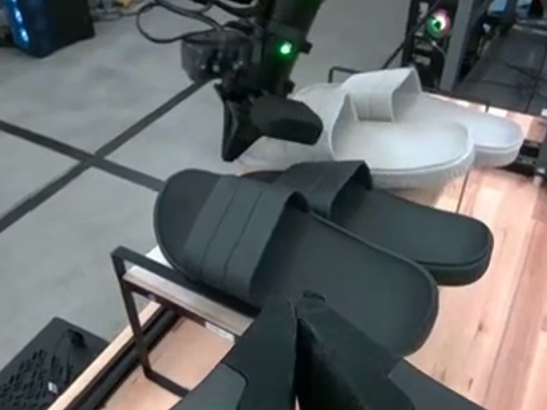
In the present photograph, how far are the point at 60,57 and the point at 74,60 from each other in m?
0.125

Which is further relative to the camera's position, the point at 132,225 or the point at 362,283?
the point at 132,225

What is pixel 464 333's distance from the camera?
0.583 m

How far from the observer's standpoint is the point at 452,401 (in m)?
0.063

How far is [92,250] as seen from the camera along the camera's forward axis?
1896 mm

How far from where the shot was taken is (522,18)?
2.919 m

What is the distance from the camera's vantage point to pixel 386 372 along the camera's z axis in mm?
71

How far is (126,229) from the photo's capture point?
198.6 centimetres

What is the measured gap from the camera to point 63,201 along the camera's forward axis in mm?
2124

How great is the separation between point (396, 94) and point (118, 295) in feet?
4.525

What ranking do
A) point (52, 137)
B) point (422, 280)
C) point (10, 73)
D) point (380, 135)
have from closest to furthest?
1. point (422, 280)
2. point (380, 135)
3. point (52, 137)
4. point (10, 73)

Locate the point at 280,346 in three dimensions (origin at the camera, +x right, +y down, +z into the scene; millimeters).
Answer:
(1, 22, 79)

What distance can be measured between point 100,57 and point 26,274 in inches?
74.25

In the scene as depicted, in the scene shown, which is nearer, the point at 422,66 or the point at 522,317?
the point at 522,317

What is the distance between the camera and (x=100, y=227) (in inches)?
78.56

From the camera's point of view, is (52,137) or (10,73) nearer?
(52,137)

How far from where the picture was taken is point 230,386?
0.065 m

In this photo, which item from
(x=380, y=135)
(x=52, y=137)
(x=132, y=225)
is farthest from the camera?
(x=52, y=137)

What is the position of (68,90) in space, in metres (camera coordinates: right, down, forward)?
(-1.167, -0.646, 2.910)

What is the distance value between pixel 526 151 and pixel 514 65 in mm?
2000

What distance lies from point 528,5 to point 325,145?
9.636 feet

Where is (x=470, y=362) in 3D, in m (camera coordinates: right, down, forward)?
(0.207, 0.167, 0.555)

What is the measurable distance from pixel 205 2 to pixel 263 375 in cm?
45.0
